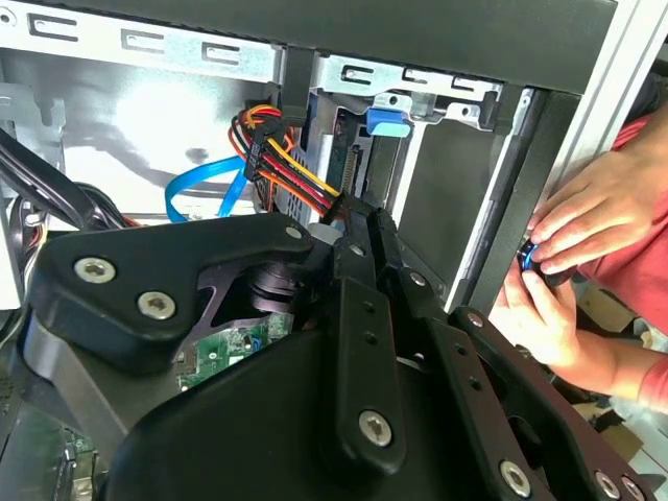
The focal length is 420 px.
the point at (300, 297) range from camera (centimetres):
11.3
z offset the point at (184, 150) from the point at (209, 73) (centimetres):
17.1
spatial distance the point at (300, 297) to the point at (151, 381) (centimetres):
5.1
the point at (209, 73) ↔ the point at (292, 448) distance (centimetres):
11.5
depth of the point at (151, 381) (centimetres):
6.8
